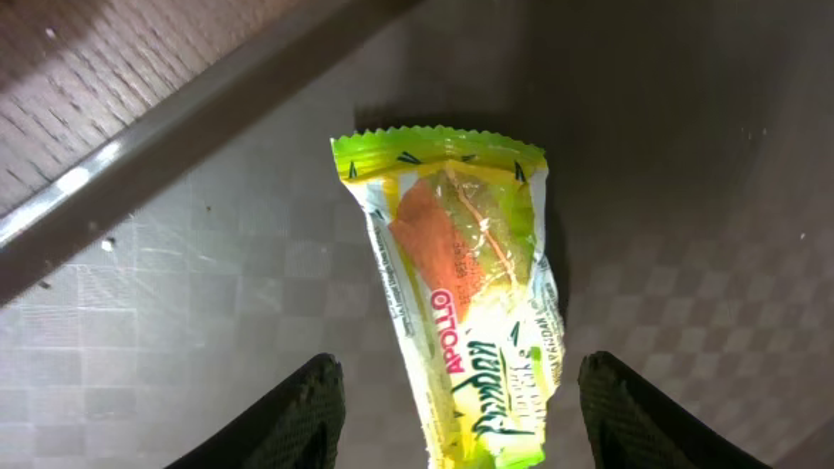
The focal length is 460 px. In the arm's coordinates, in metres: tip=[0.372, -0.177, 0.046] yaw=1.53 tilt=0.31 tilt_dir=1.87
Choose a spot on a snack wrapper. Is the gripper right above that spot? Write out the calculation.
Snack wrapper: pixel (446, 184)
Going straight down, the gripper lands at: (419, 296)
Gap right in the image ≈ 0.008 m
Gap up in the image ≈ 0.031 m
Image right, in the arm's axes = (cos(yaw), sin(yaw)) = (cos(1.53), sin(1.53)) = (0.041, 0.999)
Image up, in the arm's axes = (-sin(yaw), cos(yaw)) = (-0.999, 0.041)
Move = gap right * image right + gap up * image up = 0.008 * (0.041, 0.999) + 0.031 * (-0.999, 0.041) = (-0.031, 0.009) m
New position = tip + move = (0.372, -0.177) + (-0.031, 0.009) = (0.341, -0.168) m
Length of the move = sqrt((-0.031)^2 + 0.009^2) = 0.032 m
Lined up (within 0.02 m)? 0.032 >= 0.02, so no
